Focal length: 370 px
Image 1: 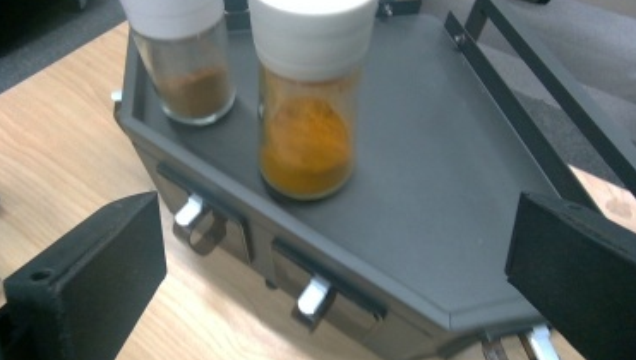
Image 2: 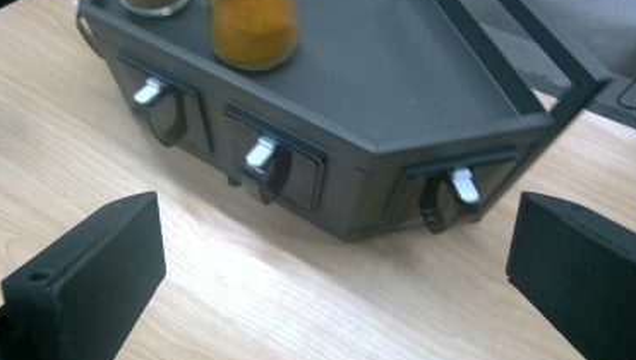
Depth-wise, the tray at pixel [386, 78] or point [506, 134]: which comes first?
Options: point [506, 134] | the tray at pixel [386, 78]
point [506, 134]
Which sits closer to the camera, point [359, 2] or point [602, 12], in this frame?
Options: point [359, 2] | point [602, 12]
point [359, 2]
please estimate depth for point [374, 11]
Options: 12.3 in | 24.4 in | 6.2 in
12.3 in
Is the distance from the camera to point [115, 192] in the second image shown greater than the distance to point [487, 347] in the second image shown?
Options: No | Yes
Yes
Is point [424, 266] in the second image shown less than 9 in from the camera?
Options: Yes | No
No
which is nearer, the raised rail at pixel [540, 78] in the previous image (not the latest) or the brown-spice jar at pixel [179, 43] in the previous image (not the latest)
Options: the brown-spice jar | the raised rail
the brown-spice jar
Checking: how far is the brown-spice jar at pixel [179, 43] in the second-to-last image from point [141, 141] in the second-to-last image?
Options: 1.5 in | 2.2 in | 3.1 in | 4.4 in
3.1 in
